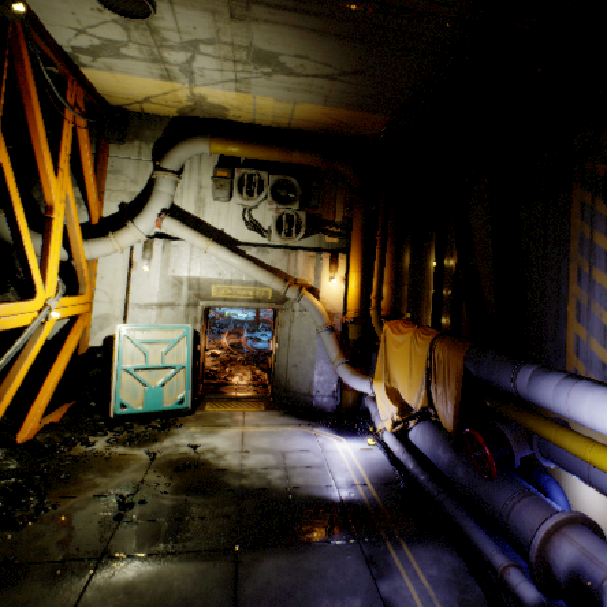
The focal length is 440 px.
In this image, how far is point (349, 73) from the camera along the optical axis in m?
7.64

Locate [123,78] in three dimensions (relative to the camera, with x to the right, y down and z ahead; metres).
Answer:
(-3.63, -4.63, 9.00)

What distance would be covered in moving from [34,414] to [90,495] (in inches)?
106

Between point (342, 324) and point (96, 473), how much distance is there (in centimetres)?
634

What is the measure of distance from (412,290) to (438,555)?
7424 mm

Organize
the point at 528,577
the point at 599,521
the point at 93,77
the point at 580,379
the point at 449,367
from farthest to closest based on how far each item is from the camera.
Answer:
the point at 93,77
the point at 449,367
the point at 599,521
the point at 528,577
the point at 580,379

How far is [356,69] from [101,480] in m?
8.00

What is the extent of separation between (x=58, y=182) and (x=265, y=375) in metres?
8.21

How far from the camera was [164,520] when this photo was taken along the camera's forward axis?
6393 mm

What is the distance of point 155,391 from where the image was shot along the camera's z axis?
10.4m

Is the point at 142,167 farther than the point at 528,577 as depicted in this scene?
Yes

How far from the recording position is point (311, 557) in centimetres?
559

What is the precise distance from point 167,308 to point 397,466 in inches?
254

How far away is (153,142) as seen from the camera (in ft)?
36.2

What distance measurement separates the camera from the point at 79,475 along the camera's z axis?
7687 mm

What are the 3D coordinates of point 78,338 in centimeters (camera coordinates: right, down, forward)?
(-488, 69, 1044)

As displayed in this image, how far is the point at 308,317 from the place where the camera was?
11504 mm

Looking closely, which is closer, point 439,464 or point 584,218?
point 584,218

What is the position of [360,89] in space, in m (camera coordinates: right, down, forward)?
(1.14, -4.28, 8.26)

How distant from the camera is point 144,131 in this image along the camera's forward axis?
11.0 m

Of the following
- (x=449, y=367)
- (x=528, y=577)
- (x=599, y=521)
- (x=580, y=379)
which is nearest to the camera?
(x=580, y=379)

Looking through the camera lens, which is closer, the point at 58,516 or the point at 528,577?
the point at 528,577

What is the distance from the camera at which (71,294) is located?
11080 millimetres
